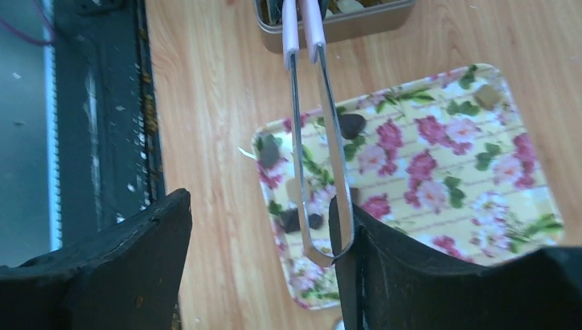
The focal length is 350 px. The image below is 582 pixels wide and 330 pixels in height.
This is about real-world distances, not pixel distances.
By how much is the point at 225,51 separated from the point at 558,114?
0.399m

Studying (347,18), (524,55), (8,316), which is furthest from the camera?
(524,55)

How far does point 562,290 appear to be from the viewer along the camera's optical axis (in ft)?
0.113

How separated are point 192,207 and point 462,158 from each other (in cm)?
31.9

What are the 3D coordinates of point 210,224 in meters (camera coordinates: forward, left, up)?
(0.410, 0.097, -0.071)

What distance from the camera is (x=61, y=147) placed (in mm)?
428

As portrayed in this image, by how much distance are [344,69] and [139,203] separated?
30.2 centimetres

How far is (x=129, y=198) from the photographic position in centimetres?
41.8

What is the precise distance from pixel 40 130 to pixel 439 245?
512 mm

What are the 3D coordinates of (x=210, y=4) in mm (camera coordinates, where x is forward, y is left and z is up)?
(445, 107, 212)

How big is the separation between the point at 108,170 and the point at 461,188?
422mm

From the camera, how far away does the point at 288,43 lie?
0.456 feet

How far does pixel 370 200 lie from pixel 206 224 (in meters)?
0.194

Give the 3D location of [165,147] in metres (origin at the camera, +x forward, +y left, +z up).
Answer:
(0.424, 0.157, 0.022)

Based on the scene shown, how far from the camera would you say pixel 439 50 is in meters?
0.421

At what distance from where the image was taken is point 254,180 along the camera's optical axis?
0.413 m

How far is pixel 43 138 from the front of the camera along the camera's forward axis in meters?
0.431

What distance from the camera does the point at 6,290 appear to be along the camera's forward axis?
4.5 centimetres

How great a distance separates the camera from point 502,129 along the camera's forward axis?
0.402 metres

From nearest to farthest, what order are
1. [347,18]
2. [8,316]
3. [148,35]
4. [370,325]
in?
[8,316] < [370,325] < [347,18] < [148,35]

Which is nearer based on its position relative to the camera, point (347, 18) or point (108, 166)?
point (347, 18)

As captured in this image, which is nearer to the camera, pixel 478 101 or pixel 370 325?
pixel 370 325
